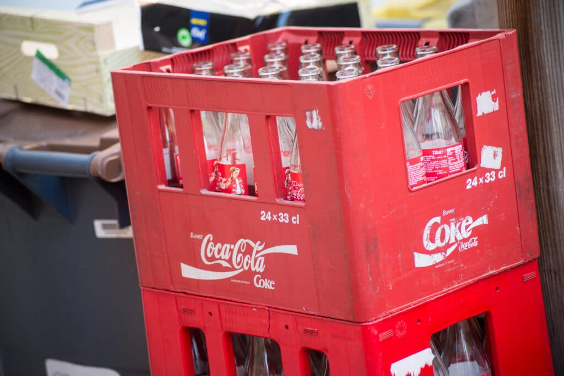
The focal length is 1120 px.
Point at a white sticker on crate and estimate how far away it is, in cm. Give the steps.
Pixel: (50, 78)
Edge pixels: (33, 56), (68, 102)
Span in the image = √((68 - 33)² + (102 - 56)²) = 58 px
True span ≈ 10.2 cm
Depth = focal length · true span / span in the image = 1120 · 10.2 / 58 = 197.0 cm
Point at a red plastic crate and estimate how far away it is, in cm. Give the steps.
Pixel: (339, 176)
Edge pixels: (129, 186), (529, 169)
Span in the image = √((529 - 129)² + (186 - 169)²) = 400 px
True span ≈ 46.9 cm
Depth = focal length · true span / span in the image = 1120 · 46.9 / 400 = 131.3 cm
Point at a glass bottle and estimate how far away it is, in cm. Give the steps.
Pixel: (295, 159)
Edge pixels: (292, 200), (309, 66)
Span in the image = √((309 - 292)² + (200 - 66)²) = 135 px
True span ≈ 16.0 cm
Depth = focal length · true span / span in the image = 1120 · 16.0 / 135 = 132.7 cm
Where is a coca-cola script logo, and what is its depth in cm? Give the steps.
Pixel: (233, 257)
Edge pixels: (180, 264), (297, 249)
Span in the image = √((297 - 180)² + (264 - 249)²) = 118 px
True span ≈ 14.4 cm
Depth = focal length · true span / span in the image = 1120 · 14.4 / 118 = 136.7 cm
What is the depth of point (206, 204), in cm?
136.7
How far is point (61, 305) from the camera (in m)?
1.933
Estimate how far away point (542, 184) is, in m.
1.472
